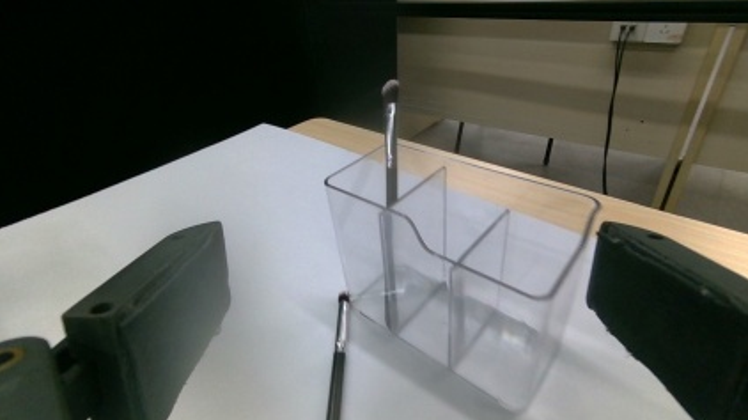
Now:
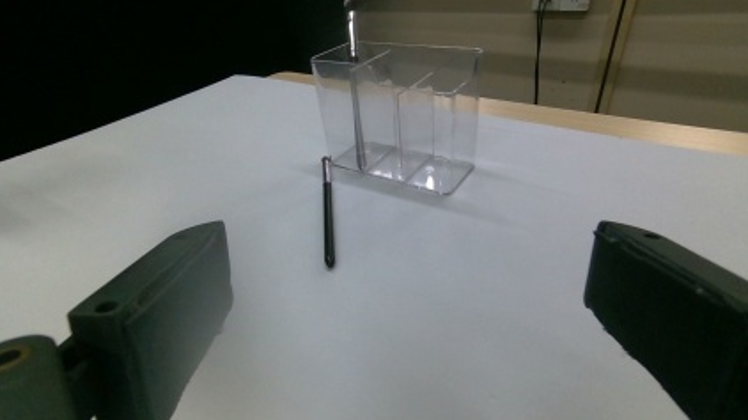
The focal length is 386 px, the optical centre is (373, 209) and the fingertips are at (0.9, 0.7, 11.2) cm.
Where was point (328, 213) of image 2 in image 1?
[331, 417]
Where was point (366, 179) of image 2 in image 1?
[396, 347]
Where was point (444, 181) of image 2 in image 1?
[513, 379]
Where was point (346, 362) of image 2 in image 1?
out of view
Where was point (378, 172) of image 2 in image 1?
[414, 337]
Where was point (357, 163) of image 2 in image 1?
[384, 315]
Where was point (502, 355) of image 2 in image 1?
out of view
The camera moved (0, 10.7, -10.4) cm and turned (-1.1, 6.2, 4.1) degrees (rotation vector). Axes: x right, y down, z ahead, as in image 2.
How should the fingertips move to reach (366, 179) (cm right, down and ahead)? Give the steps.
In image 1: (396, 347)
Lens distortion: small
With the camera's turn undone = (396, 347) rotated by (1.1, -6.2, -4.1) degrees = (364, 338)
Shift in y = 338 − 179 = 159 px
Pixels from centre = 338 − 209 = 129 px
Depth = (focal length × move down − pixels from centre × move ahead) / shift = (386 × 10.7 − 129 × (-10.4)) / 159 = (4130.2 − (-1341.6)) / 159 = 5471.8 / 159 = 34.4 cm
Right of the camera = (x − centre x) × depth / focal length = (366 − 373) × 34.4 / 386 = -0.6 cm
Down from the camera = (y − centre y) × depth / focal length = (179 − 209) × 34.4 / 386 = -2.7 cm
Offset = (right, down, depth) − fingertips = (-0.6, -2.7, 34.4) − (0.9, 0.7, 11.2) = (-1.5, -3.4, 23.2) cm
Between the fingers? no
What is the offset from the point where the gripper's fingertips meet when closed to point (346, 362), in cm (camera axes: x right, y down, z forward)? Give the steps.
In image 1: out of view, so can't triangulate
Estimated depth ≈ 19.9 cm
Right of the camera = (x − centre x) × depth / focal length = (346 − 373) × 19.9 / 386 = -1.4 cm
Down from the camera = (y − centre y) × depth / focal length = (362 − 209) × 19.9 / 386 = 7.9 cm
Offset = (right, down, depth) − fingertips = (-1.4, 7.9, 19.9) − (0.9, 0.7, 11.2) = (-2.3, 7.2, 8.7) cm
Between the fingers? no
